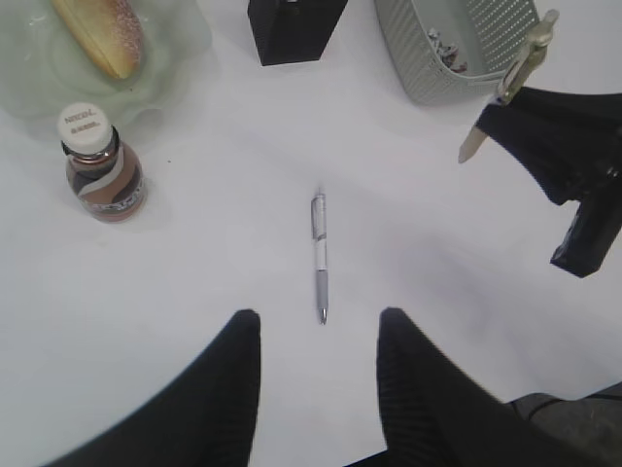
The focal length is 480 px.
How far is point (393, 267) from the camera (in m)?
0.53
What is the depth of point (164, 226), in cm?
47.5
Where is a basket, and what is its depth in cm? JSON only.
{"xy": [489, 29], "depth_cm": 61.2}
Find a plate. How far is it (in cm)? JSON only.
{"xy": [49, 73], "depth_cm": 47.8}
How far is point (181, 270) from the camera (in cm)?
46.8
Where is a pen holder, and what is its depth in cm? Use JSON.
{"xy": [293, 29], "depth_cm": 48.9}
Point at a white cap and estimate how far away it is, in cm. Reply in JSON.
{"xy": [85, 128], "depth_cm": 31.7}
